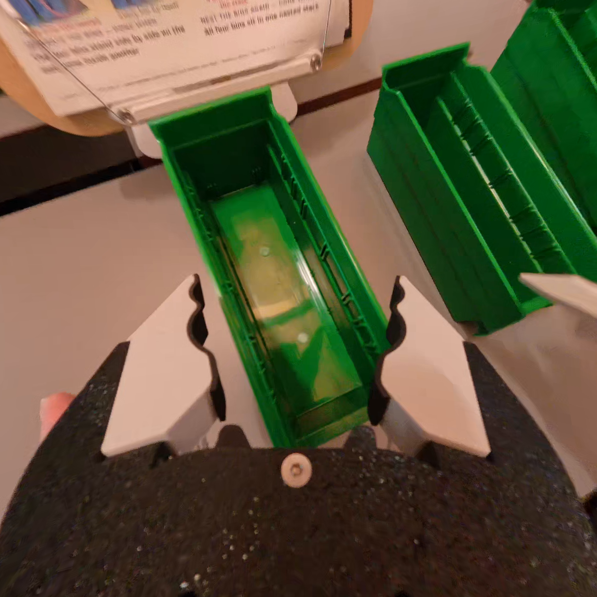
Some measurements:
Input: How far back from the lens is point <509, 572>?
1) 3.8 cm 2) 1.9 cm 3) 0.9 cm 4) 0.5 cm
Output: 1)
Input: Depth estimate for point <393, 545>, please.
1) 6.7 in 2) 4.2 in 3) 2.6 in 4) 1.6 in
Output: 4)
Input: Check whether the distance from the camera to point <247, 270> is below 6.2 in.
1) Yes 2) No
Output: 2)
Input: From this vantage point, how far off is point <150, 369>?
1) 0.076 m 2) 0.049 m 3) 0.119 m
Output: 1)
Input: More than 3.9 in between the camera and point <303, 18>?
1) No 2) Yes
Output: 2)
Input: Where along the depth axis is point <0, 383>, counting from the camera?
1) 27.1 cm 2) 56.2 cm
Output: 1)
